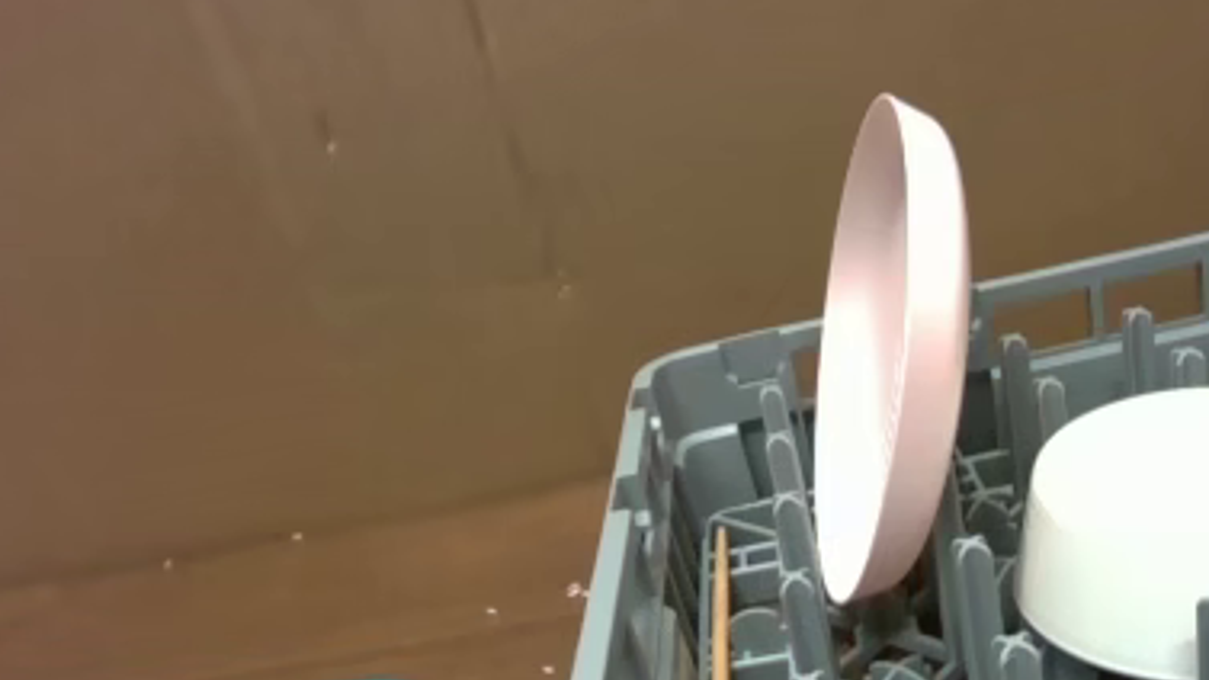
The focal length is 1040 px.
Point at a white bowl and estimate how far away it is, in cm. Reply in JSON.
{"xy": [1204, 489], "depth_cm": 29.6}
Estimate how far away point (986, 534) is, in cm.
43.2
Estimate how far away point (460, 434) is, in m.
0.644
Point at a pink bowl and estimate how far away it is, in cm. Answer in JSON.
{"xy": [870, 351], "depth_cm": 42.8}
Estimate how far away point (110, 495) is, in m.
0.686
